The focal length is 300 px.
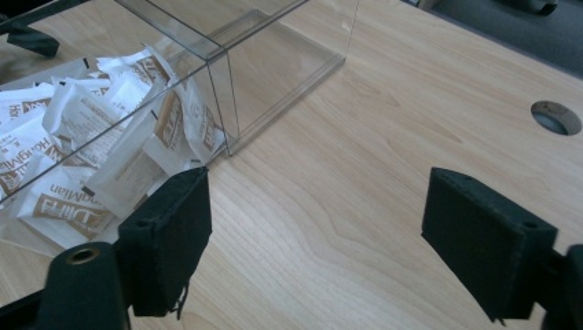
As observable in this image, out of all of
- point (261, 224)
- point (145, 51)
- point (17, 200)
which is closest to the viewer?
point (17, 200)

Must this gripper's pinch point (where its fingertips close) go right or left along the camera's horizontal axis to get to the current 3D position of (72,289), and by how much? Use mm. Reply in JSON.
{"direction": "left", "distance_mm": 47}

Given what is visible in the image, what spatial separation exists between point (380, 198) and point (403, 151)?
0.194 ft

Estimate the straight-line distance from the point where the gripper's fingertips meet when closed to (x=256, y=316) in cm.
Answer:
14.2

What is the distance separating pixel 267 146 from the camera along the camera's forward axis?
11.28 inches

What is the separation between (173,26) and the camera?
0.209 metres

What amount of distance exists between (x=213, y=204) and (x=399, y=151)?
7.05 inches

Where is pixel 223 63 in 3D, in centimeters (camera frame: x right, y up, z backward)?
(-4.5, 6.7, -19.8)

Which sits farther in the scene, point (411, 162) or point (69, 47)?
point (69, 47)

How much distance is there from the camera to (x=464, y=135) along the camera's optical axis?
30.1 cm

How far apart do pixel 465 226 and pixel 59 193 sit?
0.218 m

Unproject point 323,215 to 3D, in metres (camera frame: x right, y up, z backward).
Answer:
(0.027, -0.042, -0.250)

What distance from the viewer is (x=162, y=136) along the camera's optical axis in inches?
8.40

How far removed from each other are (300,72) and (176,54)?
0.120m

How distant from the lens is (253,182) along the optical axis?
265 millimetres

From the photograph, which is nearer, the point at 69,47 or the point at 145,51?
the point at 145,51

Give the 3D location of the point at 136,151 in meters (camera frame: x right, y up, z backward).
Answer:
(-0.105, 0.009, -0.203)

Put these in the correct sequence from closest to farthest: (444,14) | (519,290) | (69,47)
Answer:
(519,290), (69,47), (444,14)

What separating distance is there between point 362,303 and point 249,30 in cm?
20.6

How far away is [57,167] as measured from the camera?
0.612 feet

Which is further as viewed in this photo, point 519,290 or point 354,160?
point 354,160

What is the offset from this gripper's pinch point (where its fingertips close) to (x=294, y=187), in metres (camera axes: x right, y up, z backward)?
(-0.005, -0.014, -0.151)

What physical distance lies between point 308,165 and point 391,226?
3.47 inches

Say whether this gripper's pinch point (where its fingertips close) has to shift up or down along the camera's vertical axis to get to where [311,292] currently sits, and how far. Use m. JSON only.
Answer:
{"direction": "down", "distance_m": 0.086}

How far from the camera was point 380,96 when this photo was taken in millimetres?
326

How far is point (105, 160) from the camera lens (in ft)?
0.617

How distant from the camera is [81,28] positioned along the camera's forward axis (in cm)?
37.7
